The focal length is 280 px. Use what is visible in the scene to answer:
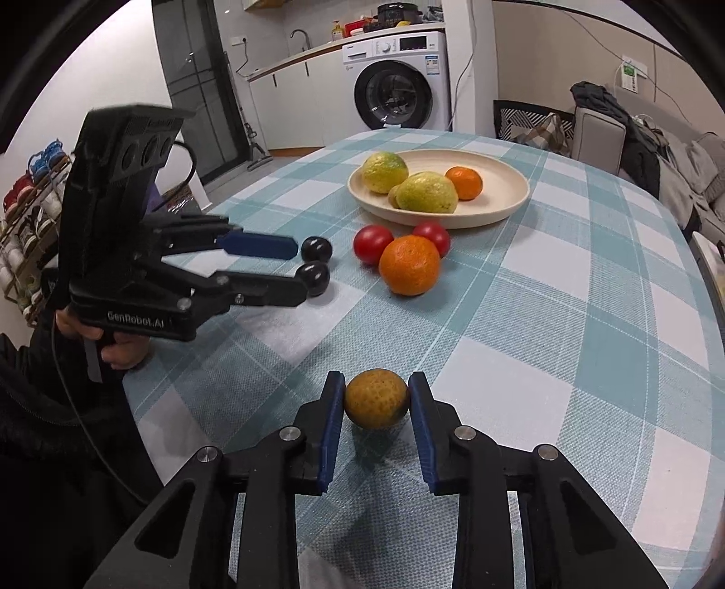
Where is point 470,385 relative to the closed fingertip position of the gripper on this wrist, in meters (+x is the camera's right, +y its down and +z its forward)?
(0.050, 0.002, 0.012)

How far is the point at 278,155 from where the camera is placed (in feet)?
7.038

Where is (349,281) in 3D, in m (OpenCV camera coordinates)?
(-0.020, -0.025, 0.210)

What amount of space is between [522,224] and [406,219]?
0.393 feet

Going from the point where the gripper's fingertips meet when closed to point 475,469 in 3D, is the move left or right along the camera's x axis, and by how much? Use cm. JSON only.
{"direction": "right", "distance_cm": 2.5}

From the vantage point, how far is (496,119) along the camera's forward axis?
1.313m

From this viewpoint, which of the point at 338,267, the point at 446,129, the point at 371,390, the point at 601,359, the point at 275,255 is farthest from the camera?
the point at 446,129

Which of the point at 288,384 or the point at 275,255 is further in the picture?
the point at 275,255

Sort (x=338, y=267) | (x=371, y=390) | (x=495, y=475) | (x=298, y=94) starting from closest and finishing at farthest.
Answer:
1. (x=495, y=475)
2. (x=371, y=390)
3. (x=338, y=267)
4. (x=298, y=94)

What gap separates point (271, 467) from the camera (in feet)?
0.201

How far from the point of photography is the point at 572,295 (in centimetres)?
17.1

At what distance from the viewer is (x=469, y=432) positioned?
0.248ft

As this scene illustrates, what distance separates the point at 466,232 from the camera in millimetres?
235

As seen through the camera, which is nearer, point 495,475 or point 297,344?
point 495,475

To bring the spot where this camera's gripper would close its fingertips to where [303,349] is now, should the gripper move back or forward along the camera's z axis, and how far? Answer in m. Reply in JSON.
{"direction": "forward", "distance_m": 0.043}

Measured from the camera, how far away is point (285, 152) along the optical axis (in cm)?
207.4

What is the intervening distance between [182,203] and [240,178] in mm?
936

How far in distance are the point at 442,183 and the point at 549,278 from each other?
11.6 centimetres

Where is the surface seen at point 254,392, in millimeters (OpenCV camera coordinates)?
(-74, 48, 155)

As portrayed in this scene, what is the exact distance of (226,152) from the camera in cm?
189.3

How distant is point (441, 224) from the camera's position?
0.706 feet

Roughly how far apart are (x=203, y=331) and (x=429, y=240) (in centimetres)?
18.8

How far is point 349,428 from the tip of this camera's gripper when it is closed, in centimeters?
2.7

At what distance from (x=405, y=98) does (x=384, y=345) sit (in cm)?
174.0

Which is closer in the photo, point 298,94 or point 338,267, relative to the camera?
point 338,267

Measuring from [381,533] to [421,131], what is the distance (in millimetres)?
675

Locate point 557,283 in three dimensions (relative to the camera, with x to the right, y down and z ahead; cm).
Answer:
(14.0, -2.4, 18.1)
